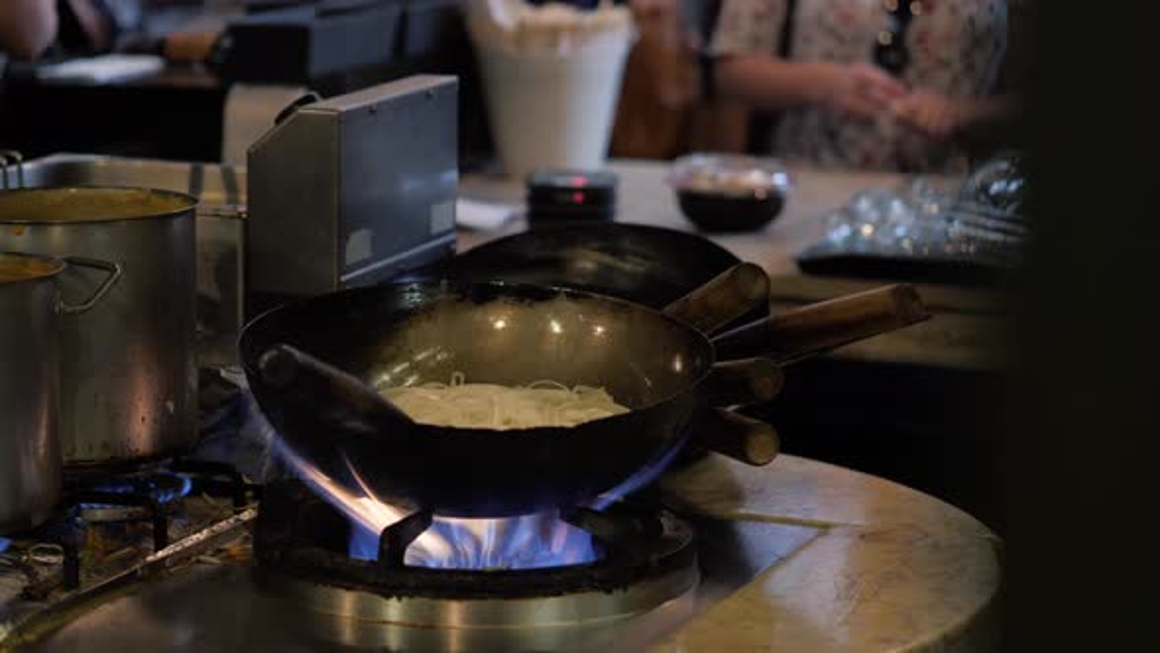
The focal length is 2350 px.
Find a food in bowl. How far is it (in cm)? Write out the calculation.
Pixel: (728, 191)
Edges: (669, 181), (785, 195)
Span in pixels = √((785 - 669)² + (195 - 181)²) = 117 px
True span ≈ 15.3 cm
Depth = focal length · true span / span in pixels = 2350 · 15.3 / 117 = 307.3 cm
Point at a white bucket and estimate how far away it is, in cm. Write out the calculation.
Pixel: (553, 103)
Edges: (492, 126), (622, 75)
Span in pixels = √((622 - 492)² + (126 - 75)²) = 140 px
True span ≈ 20.1 cm
Depth = focal length · true span / span in pixels = 2350 · 20.1 / 140 = 337.4 cm
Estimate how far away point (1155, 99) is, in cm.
82.8
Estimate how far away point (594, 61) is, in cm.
330.3
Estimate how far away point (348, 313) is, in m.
1.690
